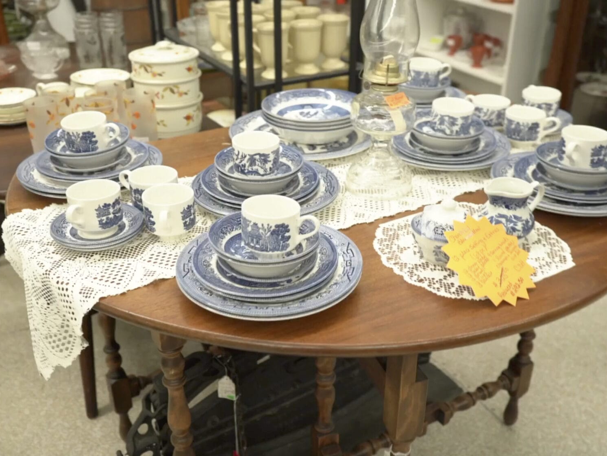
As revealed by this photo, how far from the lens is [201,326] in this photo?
93 cm

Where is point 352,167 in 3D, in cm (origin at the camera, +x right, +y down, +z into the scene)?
(10, -12, 132)

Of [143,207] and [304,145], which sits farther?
[304,145]

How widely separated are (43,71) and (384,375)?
1770 millimetres

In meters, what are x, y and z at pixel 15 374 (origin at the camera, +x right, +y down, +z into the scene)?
(-0.83, 0.42, 1.93)

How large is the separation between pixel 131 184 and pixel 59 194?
0.16 meters

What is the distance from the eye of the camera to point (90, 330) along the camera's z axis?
5.25ft

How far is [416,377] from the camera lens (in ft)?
3.72

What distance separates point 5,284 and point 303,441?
138cm

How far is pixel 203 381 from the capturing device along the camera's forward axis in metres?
1.41

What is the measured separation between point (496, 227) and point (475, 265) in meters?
0.08

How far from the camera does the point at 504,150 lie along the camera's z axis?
1.41 m

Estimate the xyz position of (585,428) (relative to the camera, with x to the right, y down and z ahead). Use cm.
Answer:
(74, 52, 174)

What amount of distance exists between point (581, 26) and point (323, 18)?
3.75 feet

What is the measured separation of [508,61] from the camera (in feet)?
8.93

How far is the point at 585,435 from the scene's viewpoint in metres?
1.72

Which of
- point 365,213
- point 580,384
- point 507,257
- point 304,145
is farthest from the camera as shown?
point 580,384

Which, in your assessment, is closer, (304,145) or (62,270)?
(62,270)

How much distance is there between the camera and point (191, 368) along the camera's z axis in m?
1.40

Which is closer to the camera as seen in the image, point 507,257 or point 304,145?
point 507,257

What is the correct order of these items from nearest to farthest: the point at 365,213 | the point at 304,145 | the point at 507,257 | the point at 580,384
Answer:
the point at 507,257 < the point at 365,213 < the point at 304,145 < the point at 580,384

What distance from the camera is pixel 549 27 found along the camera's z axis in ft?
8.96

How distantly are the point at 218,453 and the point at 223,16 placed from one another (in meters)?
1.27
